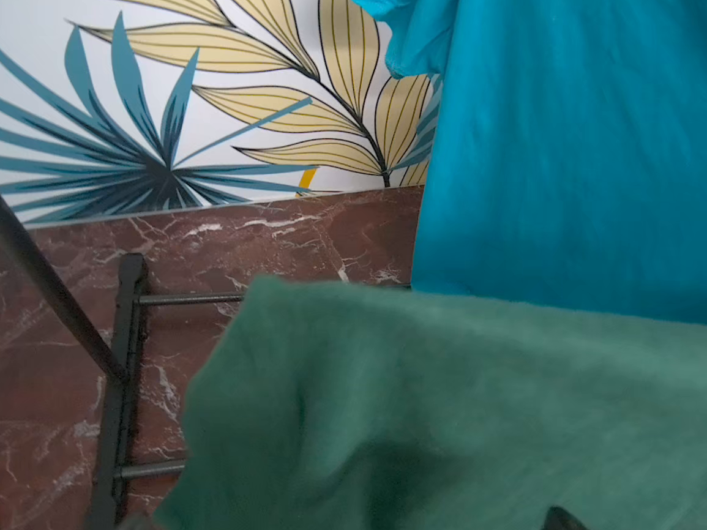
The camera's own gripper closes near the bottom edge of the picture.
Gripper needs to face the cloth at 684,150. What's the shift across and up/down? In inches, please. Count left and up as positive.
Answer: [-7.7, +2.0]
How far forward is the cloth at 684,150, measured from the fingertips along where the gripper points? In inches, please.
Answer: 7.2
